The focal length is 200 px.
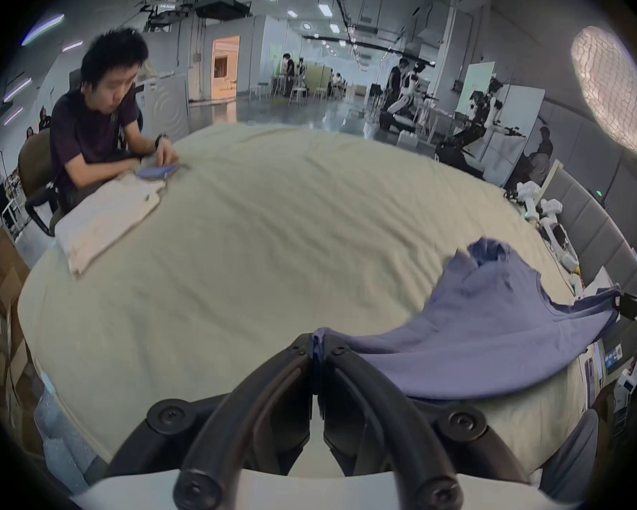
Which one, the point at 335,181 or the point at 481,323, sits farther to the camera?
the point at 335,181

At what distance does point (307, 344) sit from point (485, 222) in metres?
0.654

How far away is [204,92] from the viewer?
14.636 ft

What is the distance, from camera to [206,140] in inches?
24.32

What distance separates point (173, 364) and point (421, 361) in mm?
276

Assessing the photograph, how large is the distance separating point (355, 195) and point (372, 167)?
207 mm

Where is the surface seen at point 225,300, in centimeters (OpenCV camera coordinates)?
(-11.3, 5.6, 22.9)

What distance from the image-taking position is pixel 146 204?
307 millimetres

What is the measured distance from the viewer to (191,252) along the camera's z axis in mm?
268

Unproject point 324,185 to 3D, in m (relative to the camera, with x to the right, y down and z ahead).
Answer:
(0.013, -0.158, 0.443)

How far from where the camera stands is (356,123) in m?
3.412

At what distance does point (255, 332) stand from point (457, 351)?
0.816 ft

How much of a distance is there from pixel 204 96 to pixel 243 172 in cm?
729.1

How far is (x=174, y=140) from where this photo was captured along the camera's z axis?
5.494ft

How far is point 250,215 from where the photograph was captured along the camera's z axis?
0.340m

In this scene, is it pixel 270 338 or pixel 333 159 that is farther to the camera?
pixel 333 159

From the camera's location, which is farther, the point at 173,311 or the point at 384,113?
the point at 384,113

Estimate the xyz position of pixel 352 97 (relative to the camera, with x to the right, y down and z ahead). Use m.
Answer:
(0.993, -4.680, 4.814)

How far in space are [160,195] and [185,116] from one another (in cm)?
224.3

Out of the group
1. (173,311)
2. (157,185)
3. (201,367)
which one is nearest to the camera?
(201,367)

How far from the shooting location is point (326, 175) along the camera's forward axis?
0.482 metres

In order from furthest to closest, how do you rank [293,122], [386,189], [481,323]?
[293,122] → [386,189] → [481,323]

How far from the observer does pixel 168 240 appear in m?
0.277
